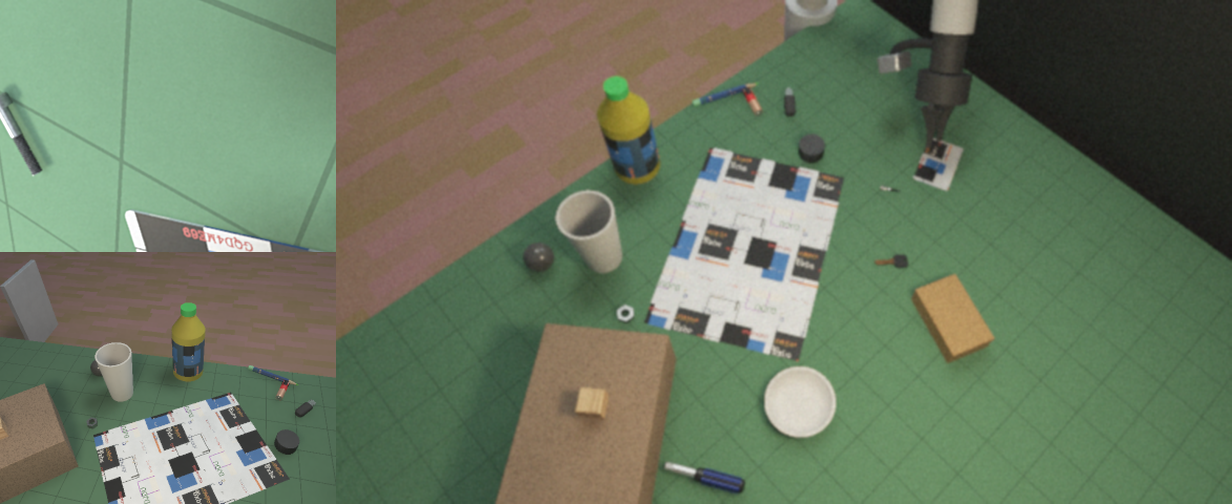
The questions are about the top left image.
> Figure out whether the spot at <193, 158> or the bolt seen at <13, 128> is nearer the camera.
Looks like the spot at <193, 158>.
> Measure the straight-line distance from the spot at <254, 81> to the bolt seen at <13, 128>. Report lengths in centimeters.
approx 9.0 centimetres
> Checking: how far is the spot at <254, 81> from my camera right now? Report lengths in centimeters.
Approximately 10.6 centimetres.
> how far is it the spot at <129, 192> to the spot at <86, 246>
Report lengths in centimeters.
Roughly 4.3 centimetres in a straight line.
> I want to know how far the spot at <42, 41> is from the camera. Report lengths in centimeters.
Maybe 14.2 centimetres.
